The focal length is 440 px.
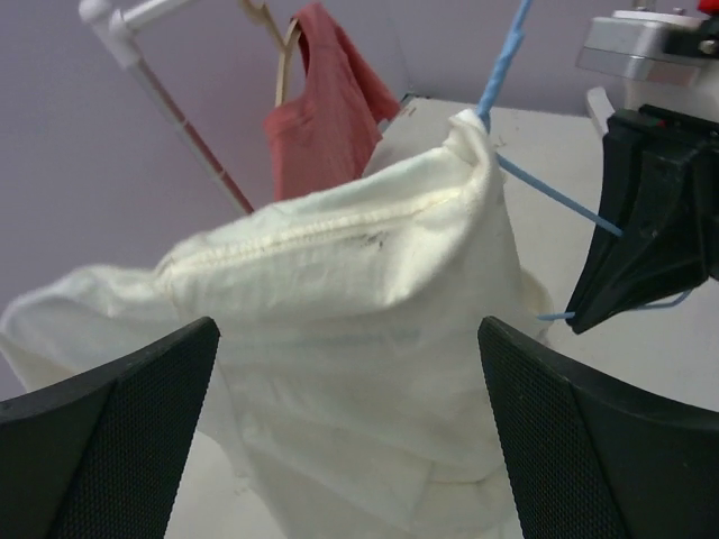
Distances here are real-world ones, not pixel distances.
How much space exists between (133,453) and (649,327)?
0.582m

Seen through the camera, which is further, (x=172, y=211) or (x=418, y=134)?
(x=418, y=134)

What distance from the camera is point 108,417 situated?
0.281 ft

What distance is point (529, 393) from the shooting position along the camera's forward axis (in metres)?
0.104

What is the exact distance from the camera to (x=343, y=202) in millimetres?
187

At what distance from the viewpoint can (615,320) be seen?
21.35 inches

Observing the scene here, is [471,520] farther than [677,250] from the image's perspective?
Yes

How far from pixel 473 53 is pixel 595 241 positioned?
717mm

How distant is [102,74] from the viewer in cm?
54.9

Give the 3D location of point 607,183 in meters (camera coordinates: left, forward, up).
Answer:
(-0.141, 0.254, 0.052)

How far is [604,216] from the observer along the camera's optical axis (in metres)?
0.262

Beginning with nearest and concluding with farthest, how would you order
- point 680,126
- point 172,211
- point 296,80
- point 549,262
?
point 680,126 < point 296,80 < point 549,262 < point 172,211

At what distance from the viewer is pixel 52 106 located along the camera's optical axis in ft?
1.708

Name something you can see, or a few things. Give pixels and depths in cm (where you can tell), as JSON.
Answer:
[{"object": "hanger", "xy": [506, 55]}, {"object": "t-shirt", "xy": [360, 316], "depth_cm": 20.3}]

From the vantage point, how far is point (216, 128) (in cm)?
68.0

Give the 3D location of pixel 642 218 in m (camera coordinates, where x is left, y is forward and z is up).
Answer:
(-0.151, 0.238, 0.030)

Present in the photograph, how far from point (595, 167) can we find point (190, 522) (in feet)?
2.601

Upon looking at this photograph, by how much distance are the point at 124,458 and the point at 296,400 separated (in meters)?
0.161
